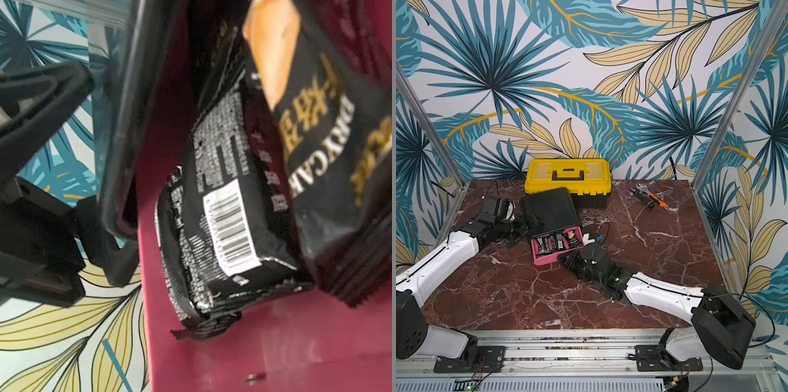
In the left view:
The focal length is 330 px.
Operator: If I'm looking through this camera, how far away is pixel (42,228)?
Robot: roughly 22.8 cm
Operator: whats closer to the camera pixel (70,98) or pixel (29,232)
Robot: pixel (70,98)
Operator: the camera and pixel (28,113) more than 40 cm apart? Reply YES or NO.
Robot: NO
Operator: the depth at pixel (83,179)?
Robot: roughly 66.4 cm
